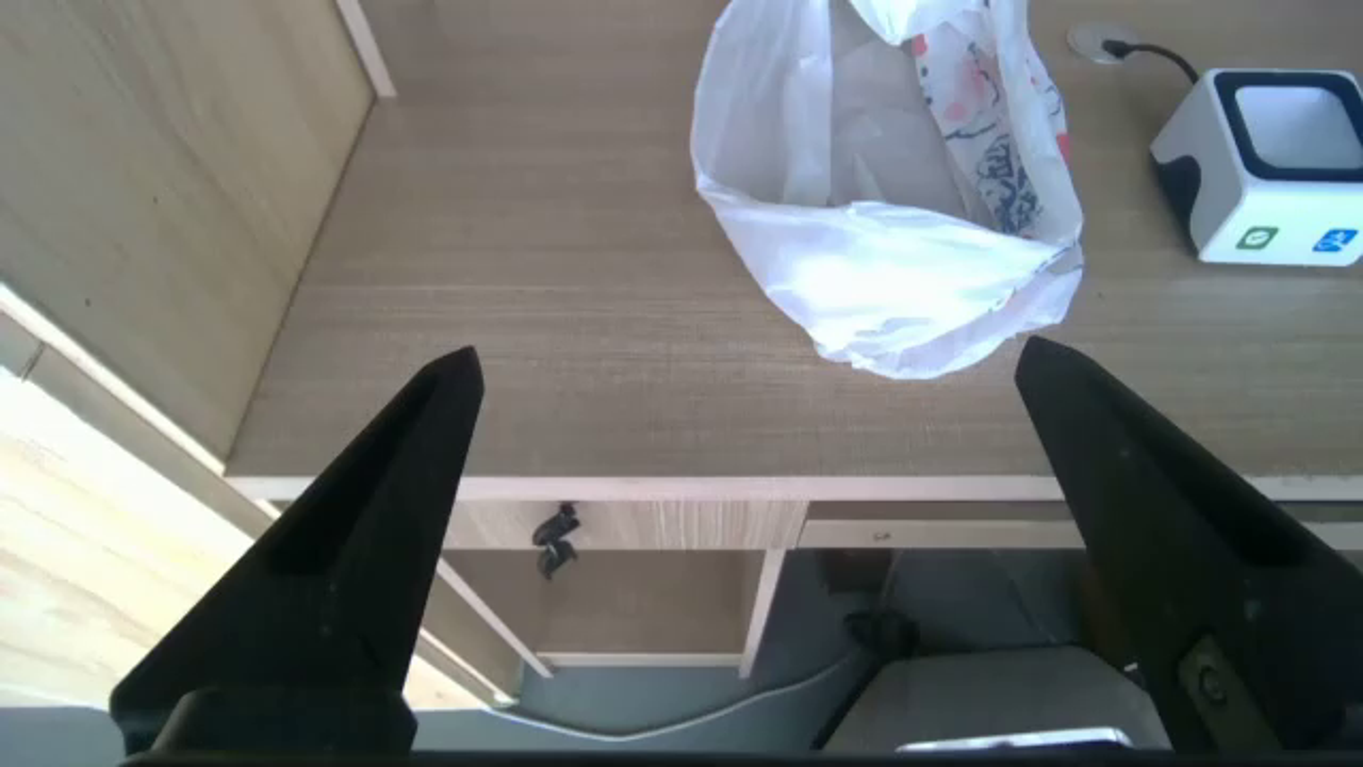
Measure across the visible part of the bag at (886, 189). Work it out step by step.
True span: about 21.0 cm
Opposite edges: (699, 189), (1072, 189)
Span in the image = 1072 - 699 = 373 px
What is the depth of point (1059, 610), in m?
1.01
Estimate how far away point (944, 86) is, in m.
0.49
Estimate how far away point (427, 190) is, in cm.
47.5
